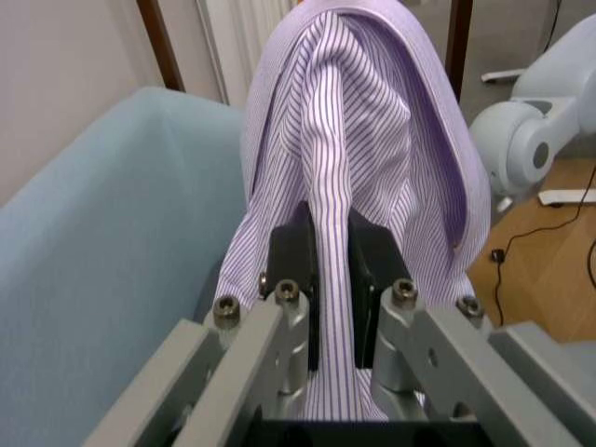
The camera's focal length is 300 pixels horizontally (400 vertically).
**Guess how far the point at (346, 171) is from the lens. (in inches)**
approx. 5.3 in

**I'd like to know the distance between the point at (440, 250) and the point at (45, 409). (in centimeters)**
approx. 57.1 cm

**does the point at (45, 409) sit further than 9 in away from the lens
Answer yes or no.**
yes

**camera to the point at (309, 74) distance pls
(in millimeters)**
approx. 148 mm

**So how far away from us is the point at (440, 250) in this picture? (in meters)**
approx. 0.189 m

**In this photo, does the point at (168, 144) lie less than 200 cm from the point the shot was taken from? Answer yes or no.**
yes

